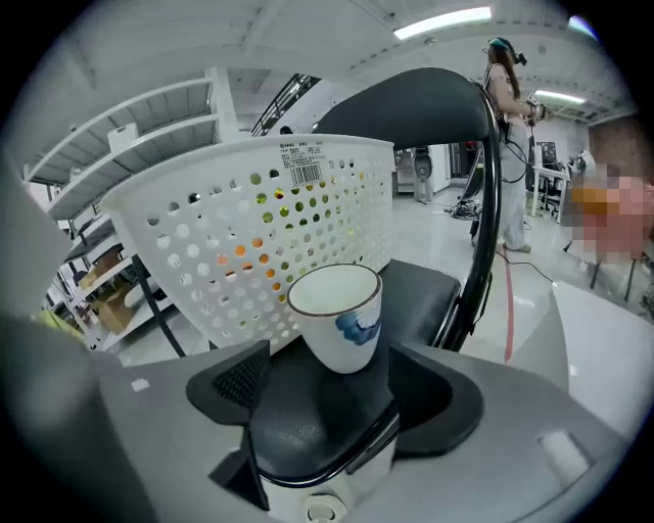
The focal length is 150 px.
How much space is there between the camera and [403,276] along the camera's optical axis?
0.838ft

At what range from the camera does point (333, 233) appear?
0.550 feet

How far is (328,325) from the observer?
94 millimetres

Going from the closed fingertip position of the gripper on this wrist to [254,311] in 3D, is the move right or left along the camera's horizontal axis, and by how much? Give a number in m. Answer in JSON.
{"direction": "left", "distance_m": 0.062}

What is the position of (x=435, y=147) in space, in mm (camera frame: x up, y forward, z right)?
(2781, 2634, 2531)

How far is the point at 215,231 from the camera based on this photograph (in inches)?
3.71

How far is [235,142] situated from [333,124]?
345 mm

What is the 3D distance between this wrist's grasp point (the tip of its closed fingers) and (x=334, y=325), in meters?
0.024

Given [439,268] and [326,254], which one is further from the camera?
[439,268]

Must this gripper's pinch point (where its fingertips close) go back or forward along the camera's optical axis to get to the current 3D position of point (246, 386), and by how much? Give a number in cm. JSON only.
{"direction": "back", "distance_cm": 4.7}

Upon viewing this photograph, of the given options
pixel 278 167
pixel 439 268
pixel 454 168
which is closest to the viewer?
pixel 278 167

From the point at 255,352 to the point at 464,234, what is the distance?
175.0 centimetres

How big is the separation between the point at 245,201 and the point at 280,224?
0.034 m

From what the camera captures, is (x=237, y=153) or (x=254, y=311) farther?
(x=254, y=311)

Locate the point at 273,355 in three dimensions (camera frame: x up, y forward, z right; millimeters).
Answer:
(-112, 171, -67)

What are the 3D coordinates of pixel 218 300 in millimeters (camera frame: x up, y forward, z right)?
(-29, 111, -91)

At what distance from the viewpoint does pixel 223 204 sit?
92 mm

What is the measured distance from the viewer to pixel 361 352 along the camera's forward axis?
114 mm

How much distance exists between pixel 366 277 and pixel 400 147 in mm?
239

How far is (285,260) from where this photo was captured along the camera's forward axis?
141 millimetres

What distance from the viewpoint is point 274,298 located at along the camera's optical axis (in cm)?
14.6

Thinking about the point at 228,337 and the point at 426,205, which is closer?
the point at 228,337

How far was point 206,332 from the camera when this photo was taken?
113 millimetres

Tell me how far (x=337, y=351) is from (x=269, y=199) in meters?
0.129

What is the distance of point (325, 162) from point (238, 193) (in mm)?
83

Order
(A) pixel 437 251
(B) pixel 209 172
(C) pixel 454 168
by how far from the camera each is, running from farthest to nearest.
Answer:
(C) pixel 454 168, (A) pixel 437 251, (B) pixel 209 172

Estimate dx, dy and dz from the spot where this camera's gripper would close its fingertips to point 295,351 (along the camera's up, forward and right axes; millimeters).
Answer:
(-51, 66, -32)
